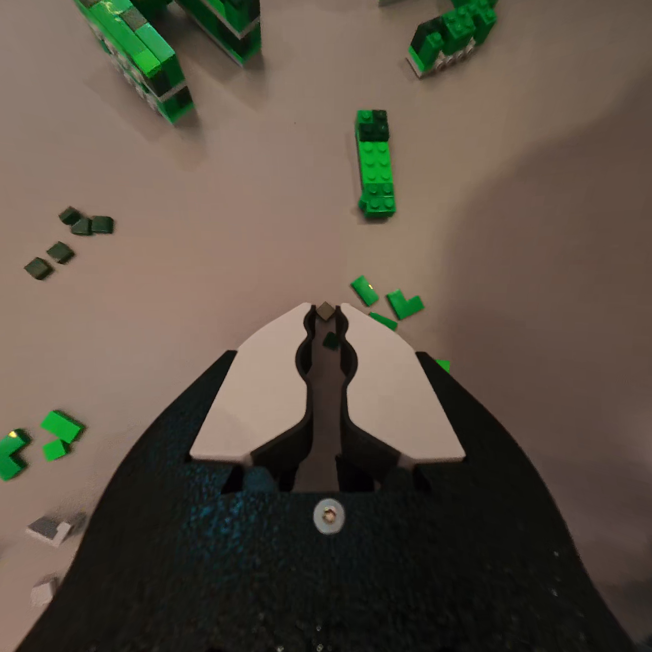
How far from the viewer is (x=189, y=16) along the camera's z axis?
15.1 centimetres

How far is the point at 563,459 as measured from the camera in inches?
6.11

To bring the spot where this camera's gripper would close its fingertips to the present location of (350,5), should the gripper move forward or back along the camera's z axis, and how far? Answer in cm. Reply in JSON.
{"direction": "forward", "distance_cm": 2.4}

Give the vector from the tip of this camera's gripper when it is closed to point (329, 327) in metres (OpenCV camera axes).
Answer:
(0.002, 0.010, 0.004)

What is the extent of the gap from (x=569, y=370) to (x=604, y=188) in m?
0.121

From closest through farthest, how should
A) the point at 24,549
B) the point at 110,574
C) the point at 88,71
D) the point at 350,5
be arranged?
the point at 110,574
the point at 24,549
the point at 88,71
the point at 350,5

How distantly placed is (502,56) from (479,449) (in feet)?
0.803

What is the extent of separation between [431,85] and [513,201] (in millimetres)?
88

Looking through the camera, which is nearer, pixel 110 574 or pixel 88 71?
pixel 110 574

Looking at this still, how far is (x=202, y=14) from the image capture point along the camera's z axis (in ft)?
0.473

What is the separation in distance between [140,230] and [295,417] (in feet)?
0.440

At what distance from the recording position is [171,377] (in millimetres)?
137

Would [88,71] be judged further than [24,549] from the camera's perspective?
Yes

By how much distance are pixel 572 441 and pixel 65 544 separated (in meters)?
0.265

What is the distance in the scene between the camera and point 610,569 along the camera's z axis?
0.498 ft

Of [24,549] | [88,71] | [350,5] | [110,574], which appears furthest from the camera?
[350,5]

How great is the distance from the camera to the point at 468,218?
6.44 inches

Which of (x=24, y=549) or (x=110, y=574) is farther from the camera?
(x=24, y=549)

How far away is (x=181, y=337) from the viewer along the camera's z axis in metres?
0.139

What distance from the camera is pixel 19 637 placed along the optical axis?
119 mm

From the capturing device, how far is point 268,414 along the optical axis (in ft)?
0.240

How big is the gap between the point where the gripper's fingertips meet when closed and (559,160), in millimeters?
179

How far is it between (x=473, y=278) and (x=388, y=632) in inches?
6.34

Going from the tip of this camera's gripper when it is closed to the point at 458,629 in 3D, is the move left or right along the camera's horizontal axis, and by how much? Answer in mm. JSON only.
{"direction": "right", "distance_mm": 18}

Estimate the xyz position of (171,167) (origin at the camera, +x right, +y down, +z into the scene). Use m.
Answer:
(-0.083, -0.085, 0.147)

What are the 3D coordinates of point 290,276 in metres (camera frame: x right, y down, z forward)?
(-0.019, -0.027, 0.149)

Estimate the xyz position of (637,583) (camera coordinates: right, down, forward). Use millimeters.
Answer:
(174, 144, 153)
